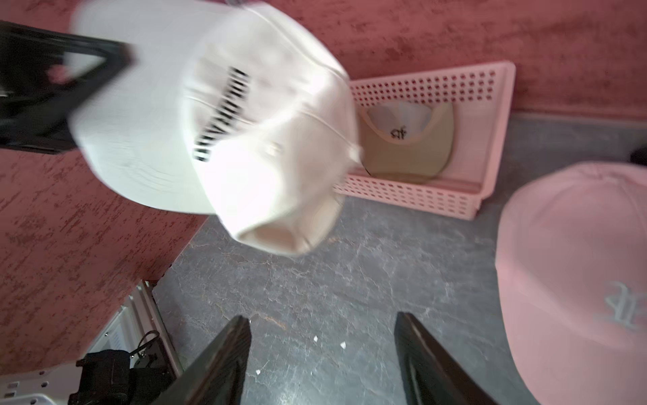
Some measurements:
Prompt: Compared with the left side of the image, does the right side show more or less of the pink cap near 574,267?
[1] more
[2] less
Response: [1]

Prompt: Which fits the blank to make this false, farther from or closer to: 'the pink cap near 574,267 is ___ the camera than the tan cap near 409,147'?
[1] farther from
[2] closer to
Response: [1]

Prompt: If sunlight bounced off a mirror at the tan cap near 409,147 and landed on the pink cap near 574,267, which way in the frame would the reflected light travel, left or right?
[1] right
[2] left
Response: [1]

